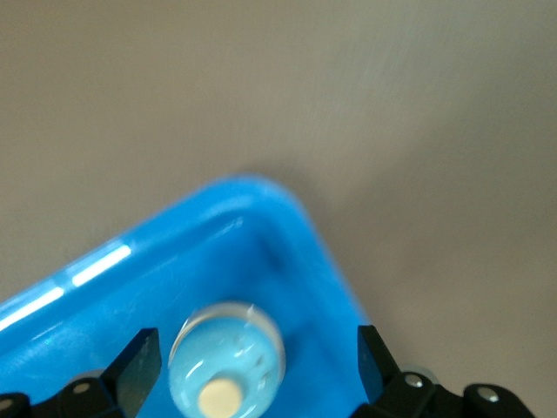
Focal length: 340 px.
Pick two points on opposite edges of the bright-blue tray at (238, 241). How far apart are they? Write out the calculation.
True size ~ 16.9 cm
Edges: (14, 297), (352, 297)
Apparent size = 352 - 14 = 338 px
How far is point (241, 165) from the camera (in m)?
0.197
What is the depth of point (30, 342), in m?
0.195
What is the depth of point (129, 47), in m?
0.189
